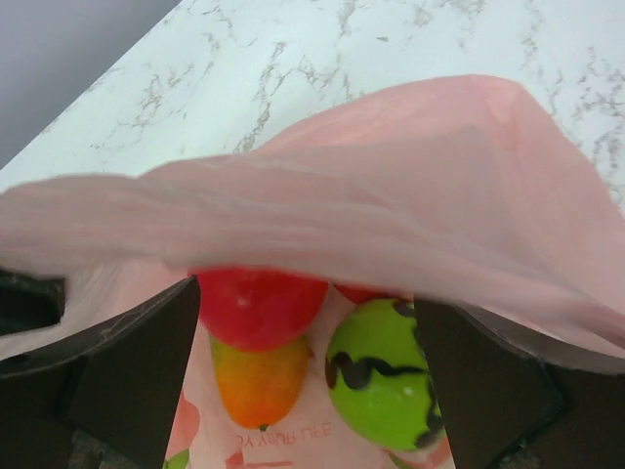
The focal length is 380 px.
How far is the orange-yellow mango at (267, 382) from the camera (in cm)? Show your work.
Physical size ≈ 5.1 cm
Opposite edges: (217, 383), (303, 382)
Apparent size = √((303 - 217)² + (383 - 382)²) = 86 px
Distance = focal length × physical size / apparent size = 380 × 5.1 / 86 = 22.5 cm
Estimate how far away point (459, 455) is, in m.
0.11
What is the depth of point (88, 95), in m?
0.48
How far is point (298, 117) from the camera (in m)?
0.37
